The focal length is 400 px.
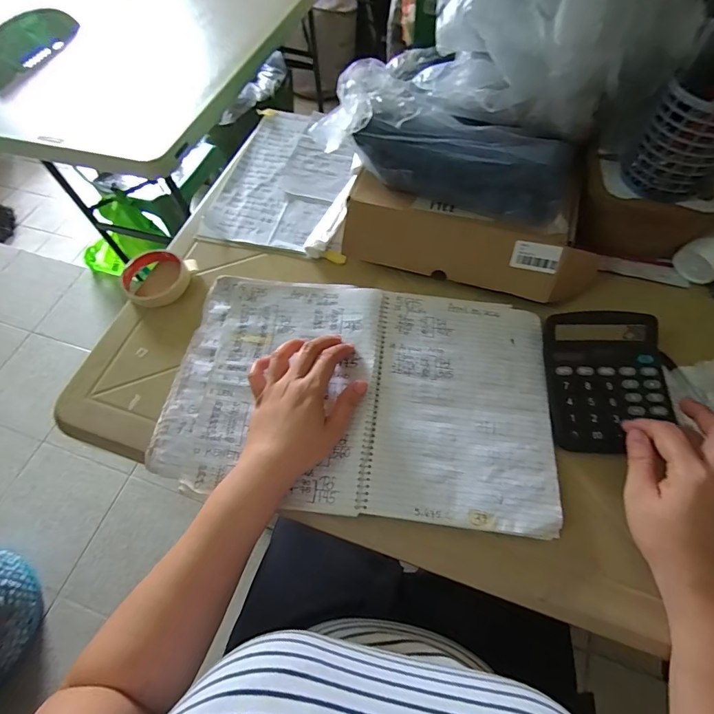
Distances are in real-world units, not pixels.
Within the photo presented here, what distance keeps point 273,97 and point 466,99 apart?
1.458 metres

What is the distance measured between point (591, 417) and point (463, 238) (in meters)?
0.242

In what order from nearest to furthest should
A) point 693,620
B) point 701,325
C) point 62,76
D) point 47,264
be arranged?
point 693,620 → point 701,325 → point 62,76 → point 47,264

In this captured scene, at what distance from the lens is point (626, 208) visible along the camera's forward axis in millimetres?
454

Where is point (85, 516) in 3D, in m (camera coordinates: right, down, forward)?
(-0.700, 0.412, 1.044)

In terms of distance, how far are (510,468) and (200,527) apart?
0.952ft

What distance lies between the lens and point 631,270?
517 mm

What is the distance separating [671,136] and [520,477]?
1.191 ft

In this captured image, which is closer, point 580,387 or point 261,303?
point 580,387

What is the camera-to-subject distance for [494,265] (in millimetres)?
481

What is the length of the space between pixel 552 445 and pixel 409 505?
0.514ft

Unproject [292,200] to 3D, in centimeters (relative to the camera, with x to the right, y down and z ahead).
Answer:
(-9.4, -22.8, 58.9)

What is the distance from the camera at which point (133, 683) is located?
29.8 centimetres

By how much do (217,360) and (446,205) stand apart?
32.6 centimetres

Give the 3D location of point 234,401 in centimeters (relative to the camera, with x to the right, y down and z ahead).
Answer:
(-13.3, 4.8, 44.0)

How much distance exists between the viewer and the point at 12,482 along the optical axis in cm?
107.9

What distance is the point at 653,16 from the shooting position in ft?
1.181

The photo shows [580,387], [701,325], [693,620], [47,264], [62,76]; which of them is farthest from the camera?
[47,264]

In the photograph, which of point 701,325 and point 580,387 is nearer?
point 580,387

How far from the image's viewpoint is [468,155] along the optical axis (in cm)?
44.3

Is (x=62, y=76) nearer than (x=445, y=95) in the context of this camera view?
No

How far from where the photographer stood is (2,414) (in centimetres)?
116.2

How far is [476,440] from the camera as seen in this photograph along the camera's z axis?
1.334ft
